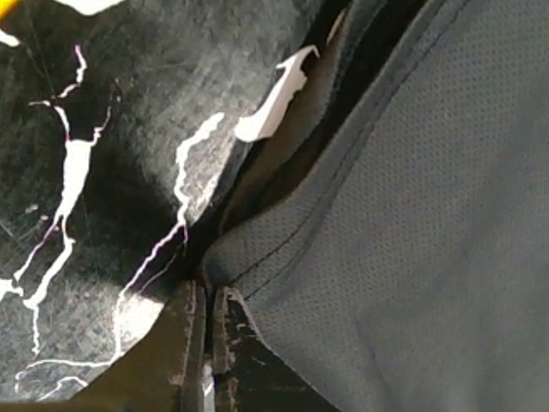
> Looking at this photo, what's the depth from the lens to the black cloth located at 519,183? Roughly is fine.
Somewhere near 0.19 meters.
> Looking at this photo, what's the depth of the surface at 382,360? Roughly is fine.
Somewhere near 0.19 meters.
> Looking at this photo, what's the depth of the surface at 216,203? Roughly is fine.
Somewhere near 0.14 meters.
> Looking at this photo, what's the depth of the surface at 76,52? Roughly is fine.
Somewhere near 0.12 meters.
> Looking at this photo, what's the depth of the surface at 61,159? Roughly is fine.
Somewhere near 0.12 meters.
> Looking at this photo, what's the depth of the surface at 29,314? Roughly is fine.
Somewhere near 0.14 meters.
